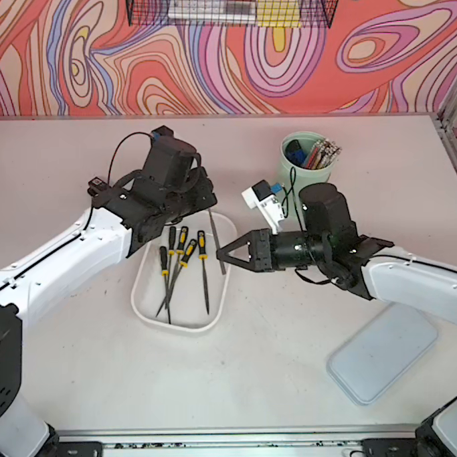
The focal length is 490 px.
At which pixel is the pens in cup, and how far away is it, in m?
(320, 154), 0.920 m
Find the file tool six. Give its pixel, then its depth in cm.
(184, 263), 96.7 cm
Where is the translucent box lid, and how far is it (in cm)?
(393, 337), 85.3 cm
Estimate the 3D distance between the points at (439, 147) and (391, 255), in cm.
66.4
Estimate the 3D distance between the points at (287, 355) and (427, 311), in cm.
35.6
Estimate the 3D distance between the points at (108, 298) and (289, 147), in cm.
46.6
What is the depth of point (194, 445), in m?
0.782
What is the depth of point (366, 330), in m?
0.881
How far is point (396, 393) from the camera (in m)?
0.821
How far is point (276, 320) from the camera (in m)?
0.903
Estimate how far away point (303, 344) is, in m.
0.876
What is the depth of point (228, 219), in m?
0.969
